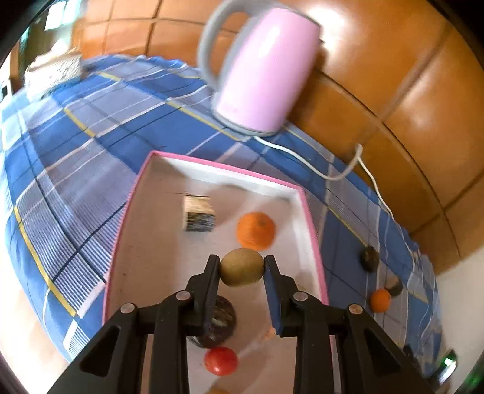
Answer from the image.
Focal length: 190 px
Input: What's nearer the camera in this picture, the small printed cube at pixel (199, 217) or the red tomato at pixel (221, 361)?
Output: the red tomato
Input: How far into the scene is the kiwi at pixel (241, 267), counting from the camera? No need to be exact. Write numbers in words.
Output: ten centimetres
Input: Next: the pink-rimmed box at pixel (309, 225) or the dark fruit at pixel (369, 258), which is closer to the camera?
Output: the pink-rimmed box
